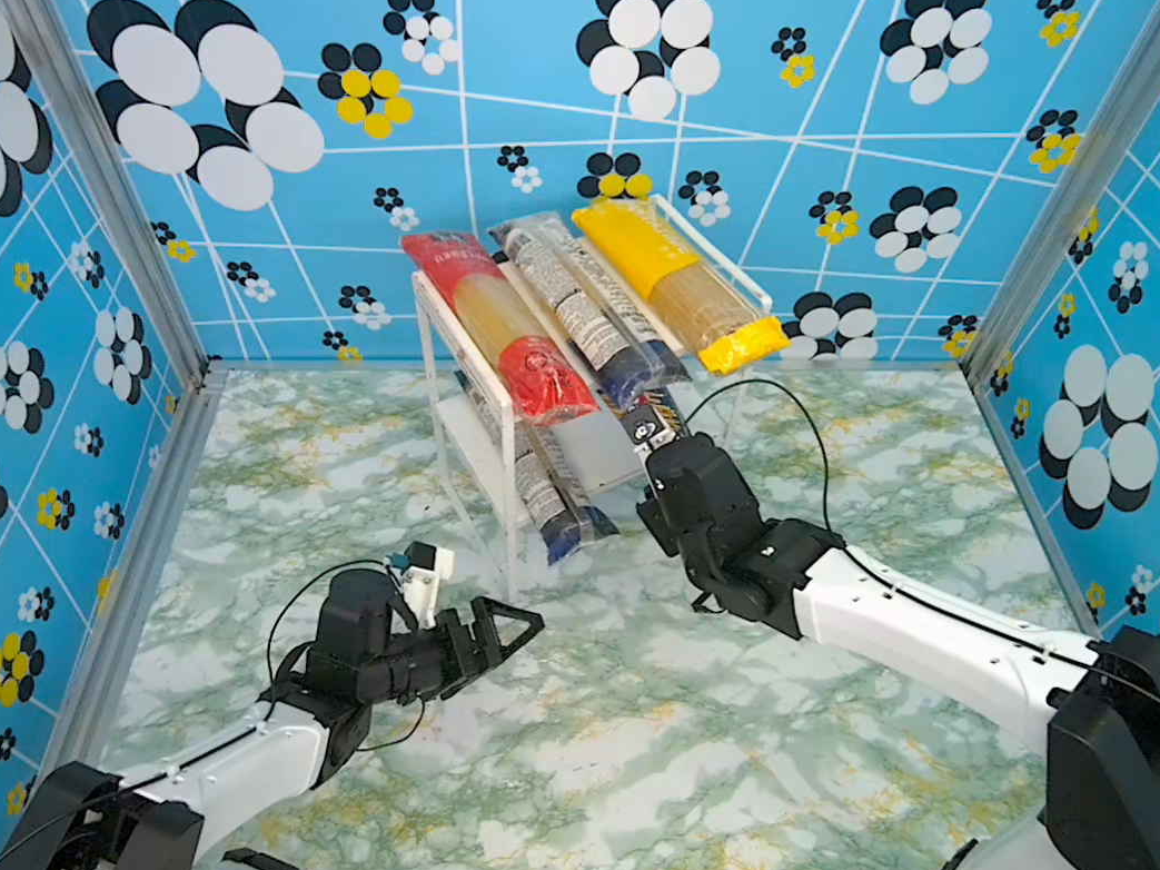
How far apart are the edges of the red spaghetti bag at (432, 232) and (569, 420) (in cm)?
26.2
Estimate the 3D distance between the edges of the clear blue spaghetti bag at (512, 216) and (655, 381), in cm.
26.2
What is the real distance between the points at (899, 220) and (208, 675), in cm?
102.0
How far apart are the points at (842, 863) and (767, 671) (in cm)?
20.1
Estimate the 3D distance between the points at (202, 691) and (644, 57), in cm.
86.5
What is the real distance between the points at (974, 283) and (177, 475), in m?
1.14
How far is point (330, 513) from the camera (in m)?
1.07
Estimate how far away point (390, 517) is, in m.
1.06
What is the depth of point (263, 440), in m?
1.14
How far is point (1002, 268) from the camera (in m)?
1.13
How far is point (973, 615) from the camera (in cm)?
51.8
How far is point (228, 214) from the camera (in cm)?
106.9
